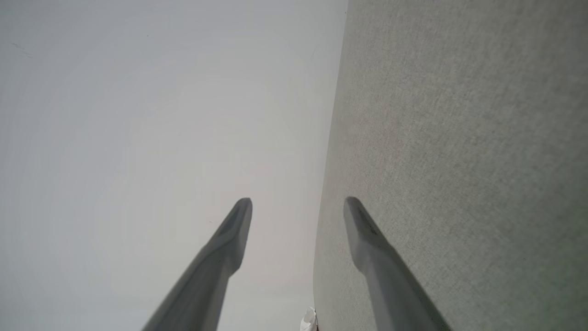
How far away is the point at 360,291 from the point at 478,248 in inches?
7.31

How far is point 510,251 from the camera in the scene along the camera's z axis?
10.3cm

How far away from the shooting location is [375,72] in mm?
217

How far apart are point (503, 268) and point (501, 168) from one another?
1.95 inches

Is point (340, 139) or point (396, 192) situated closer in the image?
point (396, 192)

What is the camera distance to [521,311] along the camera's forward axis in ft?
0.325

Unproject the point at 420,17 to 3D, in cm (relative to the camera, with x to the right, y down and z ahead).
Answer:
(8.6, -9.9, 15.0)

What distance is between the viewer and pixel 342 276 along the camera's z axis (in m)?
0.329

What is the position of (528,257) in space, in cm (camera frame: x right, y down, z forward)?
(10.4, 4.1, 9.6)

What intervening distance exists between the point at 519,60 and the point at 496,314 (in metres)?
0.124

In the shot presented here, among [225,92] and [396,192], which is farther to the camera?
[225,92]

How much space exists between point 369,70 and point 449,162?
0.134 metres

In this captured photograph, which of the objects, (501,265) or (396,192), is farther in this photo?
(396,192)

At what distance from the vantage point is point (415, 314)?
5.7 centimetres

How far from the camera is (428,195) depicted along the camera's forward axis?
15.3 cm

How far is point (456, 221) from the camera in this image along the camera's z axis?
133 mm

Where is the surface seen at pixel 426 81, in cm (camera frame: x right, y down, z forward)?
(8.7, -5.5, 14.9)

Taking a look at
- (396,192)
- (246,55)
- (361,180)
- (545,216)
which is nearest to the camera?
(545,216)

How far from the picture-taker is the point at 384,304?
64 millimetres

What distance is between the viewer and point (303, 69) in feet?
1.706

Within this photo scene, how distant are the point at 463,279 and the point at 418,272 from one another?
42 mm

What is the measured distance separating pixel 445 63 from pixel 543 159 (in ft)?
0.243

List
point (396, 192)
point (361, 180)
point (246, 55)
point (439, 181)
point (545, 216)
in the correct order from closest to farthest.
1. point (545, 216)
2. point (439, 181)
3. point (396, 192)
4. point (361, 180)
5. point (246, 55)
